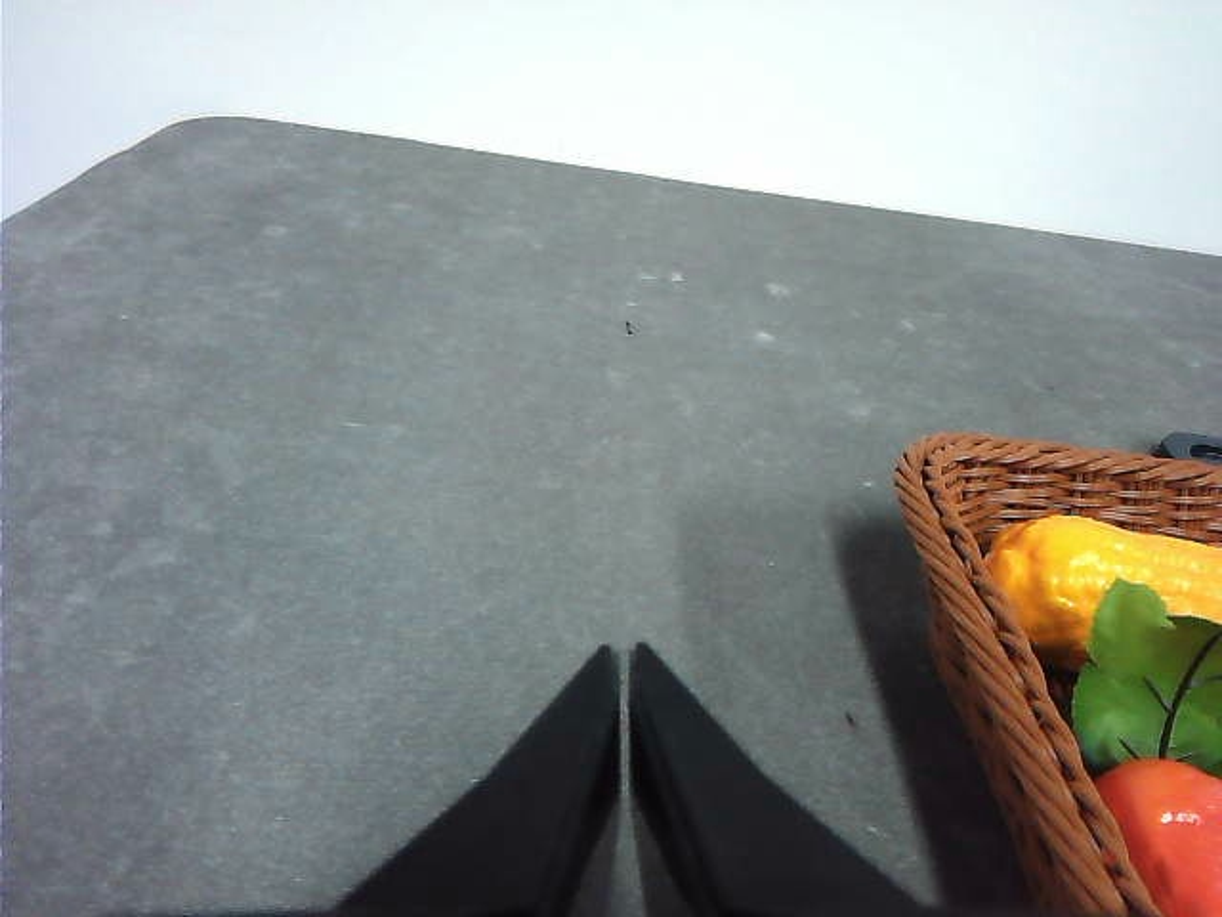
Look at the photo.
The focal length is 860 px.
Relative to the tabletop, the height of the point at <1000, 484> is 0.054 meters.
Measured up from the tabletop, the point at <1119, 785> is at 0.051 meters.
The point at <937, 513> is 0.065 meters above the tabletop.
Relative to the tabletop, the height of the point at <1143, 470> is 0.064 meters.
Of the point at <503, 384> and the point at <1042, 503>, the point at <1042, 503> is higher.
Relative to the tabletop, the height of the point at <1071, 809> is 0.068 meters.
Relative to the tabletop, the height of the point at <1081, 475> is 0.061 meters.
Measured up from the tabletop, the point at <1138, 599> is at 0.077 meters.
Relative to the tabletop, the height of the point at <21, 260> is 0.000 meters.
